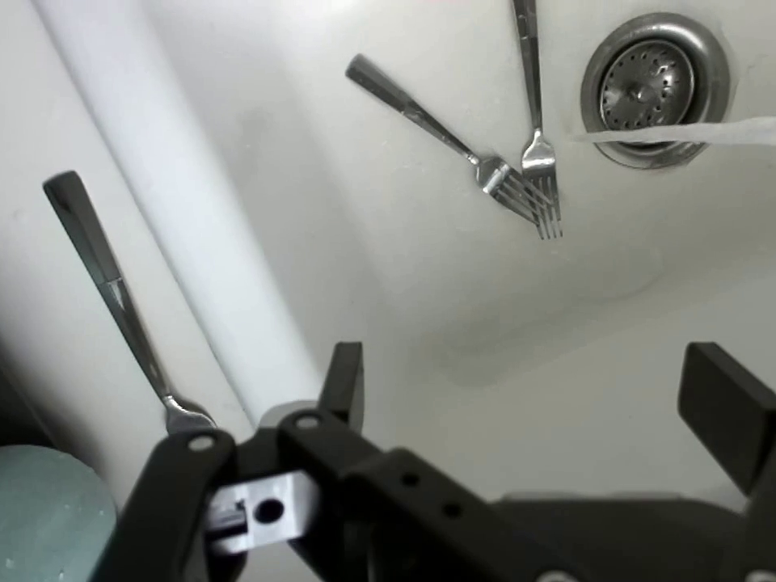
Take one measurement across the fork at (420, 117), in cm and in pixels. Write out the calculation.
Actual span ≈ 18.7 cm
Edges: (351, 62), (542, 215)
Span in pixels = √((542 - 351)² + (215 - 62)²) = 245 px
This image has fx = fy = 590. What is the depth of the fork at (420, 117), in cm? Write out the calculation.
Depth = focal length · actual span / span in pixels = 590 · 18.7 / 245 = 45.0 cm
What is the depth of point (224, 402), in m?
0.320
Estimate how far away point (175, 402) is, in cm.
32.0
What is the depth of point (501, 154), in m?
0.463
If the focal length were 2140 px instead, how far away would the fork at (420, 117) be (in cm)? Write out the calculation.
Depth = focal length · actual span / span in pixels = 2140 · 18.7 / 245 = 163.3 cm
